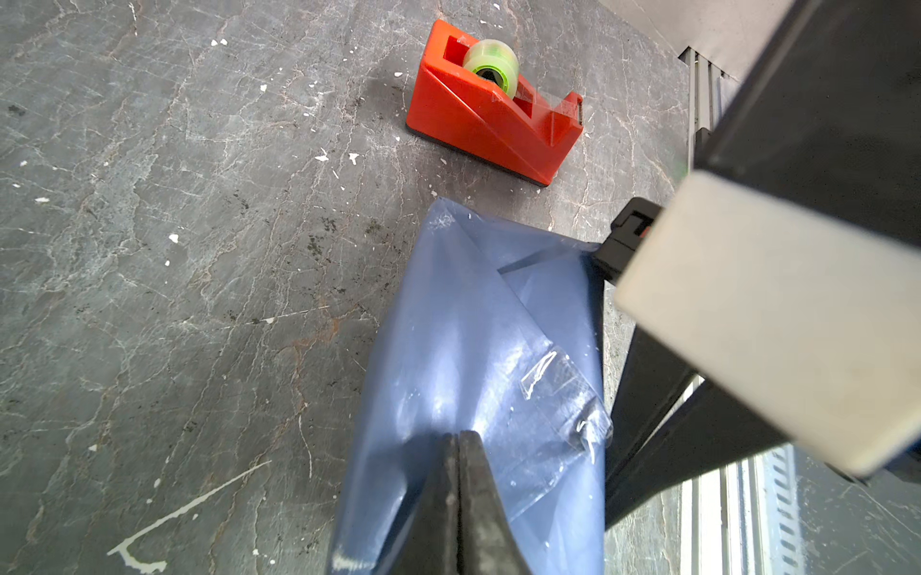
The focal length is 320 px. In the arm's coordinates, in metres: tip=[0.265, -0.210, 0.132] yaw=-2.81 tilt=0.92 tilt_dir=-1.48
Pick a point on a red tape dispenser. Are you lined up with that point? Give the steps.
Red tape dispenser: at (493, 106)
Where the gripper would land if lowered vertically: (402, 440)
Gap right in the picture ≈ 0.053 m
Gap up in the picture ≈ 0.234 m
Picture right, in the arm's axes = (cos(yaw), sin(yaw)) = (cos(-2.81), sin(-2.81)) = (-0.946, -0.326)
Picture up, in the arm's axes = (-sin(yaw), cos(yaw)) = (0.326, -0.946)
Move = gap right × picture right + gap up × picture up = 0.053 × (-0.946, -0.326) + 0.234 × (0.326, -0.946) = (0.026, -0.239) m
Target = tip + move = (0.265, -0.210) + (0.026, -0.239) = (0.291, -0.449) m
Length of the move = √(0.026² + (-0.239)²) = 0.240 m
Lined up (within 0.02 m)? 0.240 ≥ 0.02, so no
